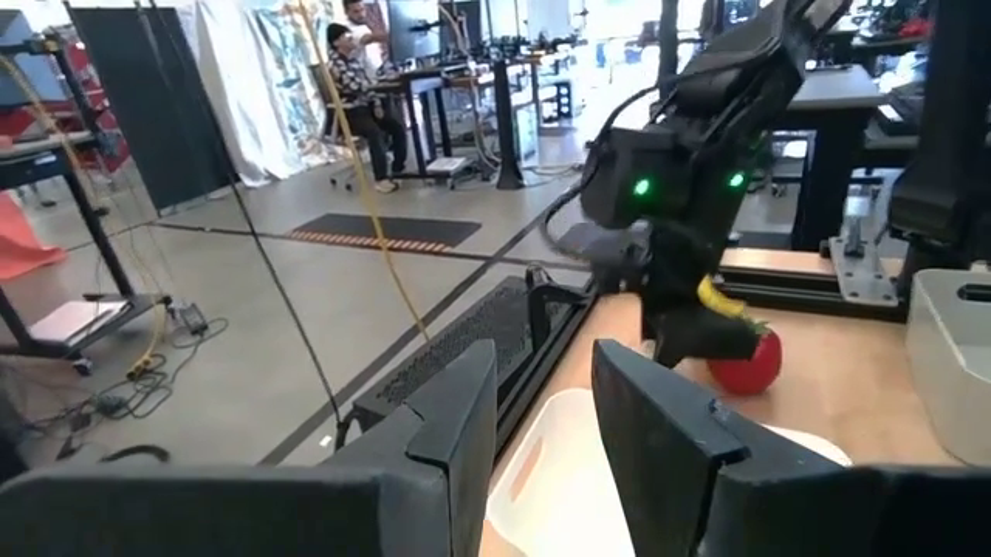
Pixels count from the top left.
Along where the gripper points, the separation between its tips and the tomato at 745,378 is 31 centimeters.
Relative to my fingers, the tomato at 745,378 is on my right.
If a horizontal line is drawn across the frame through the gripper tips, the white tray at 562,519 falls below it.
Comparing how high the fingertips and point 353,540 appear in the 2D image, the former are higher.
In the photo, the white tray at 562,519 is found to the right of the gripper.
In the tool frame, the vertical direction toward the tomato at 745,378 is down.
